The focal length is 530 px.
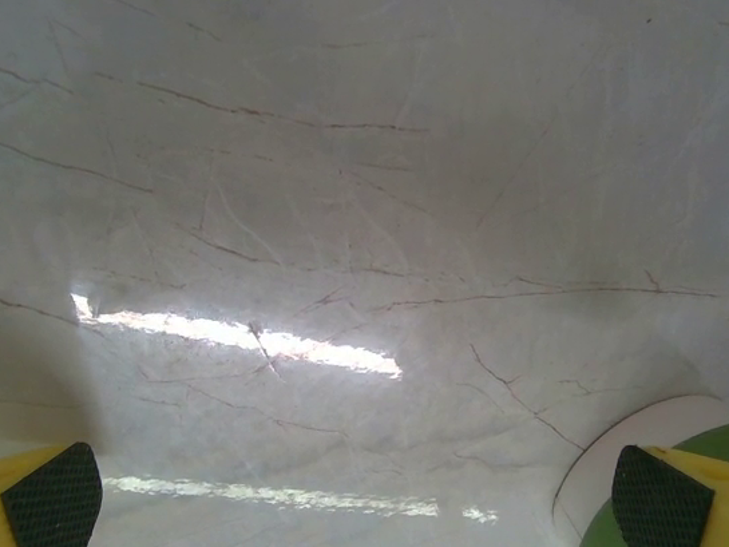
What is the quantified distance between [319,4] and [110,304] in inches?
2.25

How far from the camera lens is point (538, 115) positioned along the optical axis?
0.092 metres

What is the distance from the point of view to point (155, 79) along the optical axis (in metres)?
0.073

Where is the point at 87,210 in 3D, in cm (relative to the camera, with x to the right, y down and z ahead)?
(-4.2, -1.0, 7.8)

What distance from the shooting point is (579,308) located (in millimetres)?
115

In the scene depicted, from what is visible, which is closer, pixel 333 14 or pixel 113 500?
pixel 333 14

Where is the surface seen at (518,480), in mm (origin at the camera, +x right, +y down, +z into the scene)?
(40, 54, 137)

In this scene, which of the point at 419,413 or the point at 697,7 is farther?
the point at 419,413

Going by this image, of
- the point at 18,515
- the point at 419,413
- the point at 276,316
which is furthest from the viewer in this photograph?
the point at 419,413

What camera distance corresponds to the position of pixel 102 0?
6.7 centimetres

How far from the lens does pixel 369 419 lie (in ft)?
0.370

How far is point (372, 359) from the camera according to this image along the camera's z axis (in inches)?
4.15

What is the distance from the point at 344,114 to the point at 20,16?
0.045 meters

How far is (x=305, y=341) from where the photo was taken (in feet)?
0.326

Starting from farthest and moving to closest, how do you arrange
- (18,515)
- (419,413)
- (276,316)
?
(419,413) > (276,316) > (18,515)

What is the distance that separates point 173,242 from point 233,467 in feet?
0.170

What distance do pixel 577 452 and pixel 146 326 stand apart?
0.112 m

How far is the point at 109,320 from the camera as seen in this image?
0.087 meters

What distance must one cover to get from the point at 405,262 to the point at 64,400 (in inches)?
2.59

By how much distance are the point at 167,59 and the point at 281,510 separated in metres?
0.096

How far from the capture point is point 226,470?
0.108m

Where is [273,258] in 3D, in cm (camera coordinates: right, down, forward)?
(-1.6, -0.3, 9.0)

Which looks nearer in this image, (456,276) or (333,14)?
(333,14)
